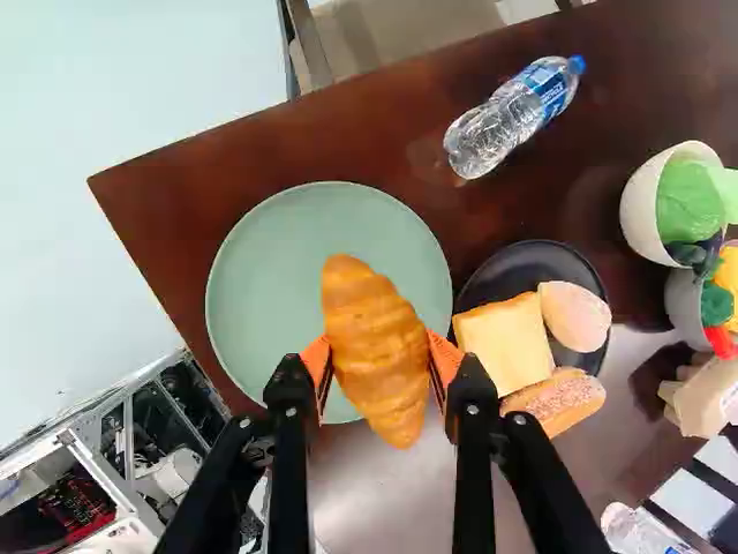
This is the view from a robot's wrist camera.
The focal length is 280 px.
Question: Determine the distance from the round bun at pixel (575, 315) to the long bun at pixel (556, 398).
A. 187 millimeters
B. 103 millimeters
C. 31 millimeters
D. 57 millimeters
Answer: B.

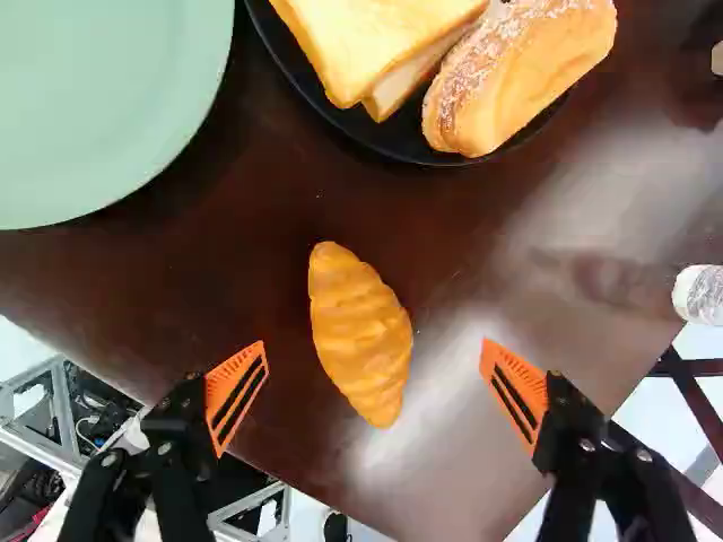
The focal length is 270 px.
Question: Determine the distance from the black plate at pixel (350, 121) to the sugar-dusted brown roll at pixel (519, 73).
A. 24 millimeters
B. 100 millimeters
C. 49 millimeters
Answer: B.

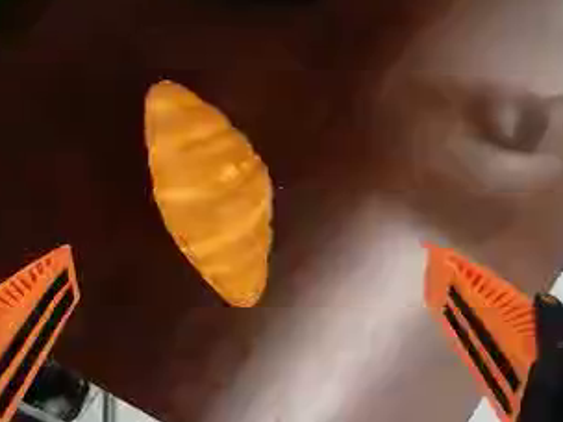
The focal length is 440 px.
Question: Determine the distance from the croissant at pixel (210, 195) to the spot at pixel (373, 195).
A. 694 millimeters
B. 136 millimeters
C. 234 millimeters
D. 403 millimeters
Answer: B.

